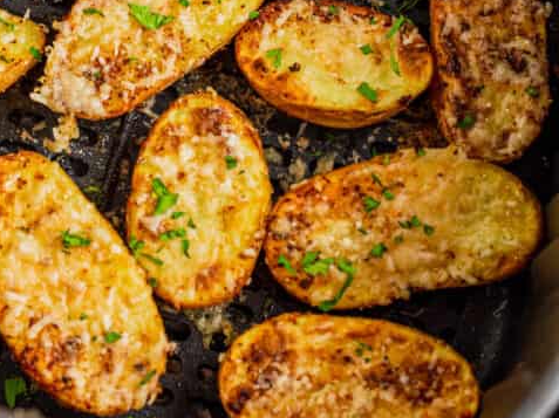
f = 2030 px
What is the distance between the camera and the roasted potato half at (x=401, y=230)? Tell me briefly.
About 52.8 centimetres.
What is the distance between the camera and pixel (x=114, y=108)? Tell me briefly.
About 53.8 centimetres.
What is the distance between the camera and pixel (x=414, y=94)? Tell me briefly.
About 53.9 centimetres.
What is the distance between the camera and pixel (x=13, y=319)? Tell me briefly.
About 51.9 centimetres.
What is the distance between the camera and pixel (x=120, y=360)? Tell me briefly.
About 51.5 centimetres.
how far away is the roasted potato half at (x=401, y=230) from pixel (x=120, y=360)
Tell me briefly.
I get 8.1 centimetres.
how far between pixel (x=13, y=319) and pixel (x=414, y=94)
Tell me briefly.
They're about 12.1 centimetres apart.
